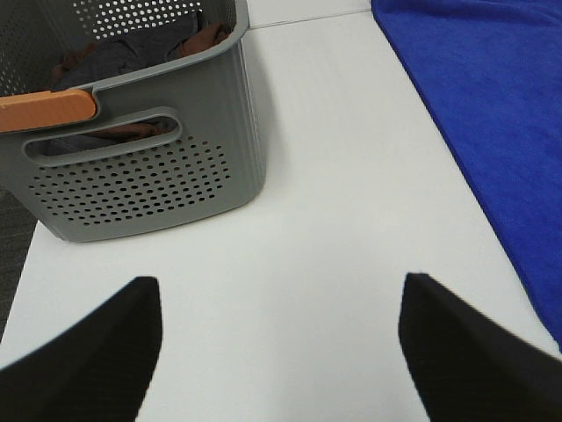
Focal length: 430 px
What's the straight distance from the orange handle at pixel (x=44, y=110) over to the basket at pixel (x=140, y=167)? Use m. Leave out the unit. 0.093
What is the true 3D distance from the surface at (x=267, y=119) to the surface at (x=328, y=367)? Use m. Leave out the unit. 0.316
Which one's further back, the basket at pixel (x=140, y=167) or the orange handle at pixel (x=44, y=110)? basket
What's nearer the camera in this picture, the surface at (x=41, y=205) or the surface at (x=267, y=119)? surface at (x=41, y=205)
